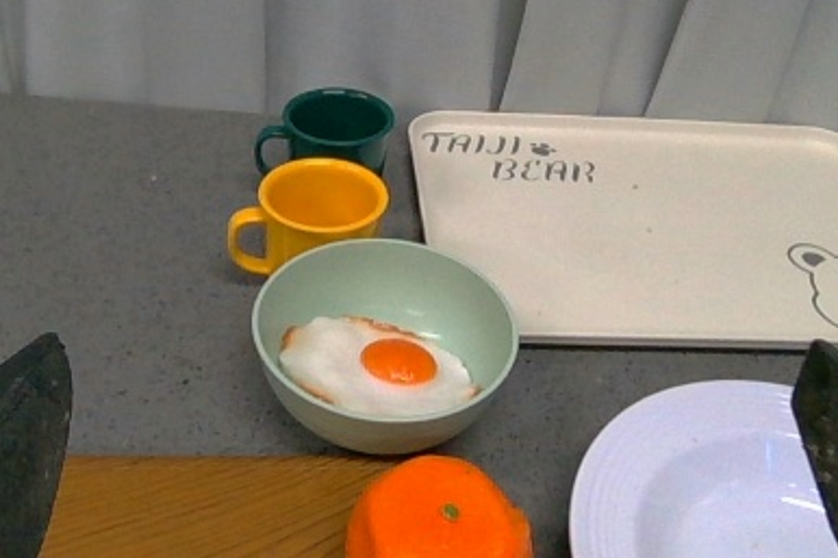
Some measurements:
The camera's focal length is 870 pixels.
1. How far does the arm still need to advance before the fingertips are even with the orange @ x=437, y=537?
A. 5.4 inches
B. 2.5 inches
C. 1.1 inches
A
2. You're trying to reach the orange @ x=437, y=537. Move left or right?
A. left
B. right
B
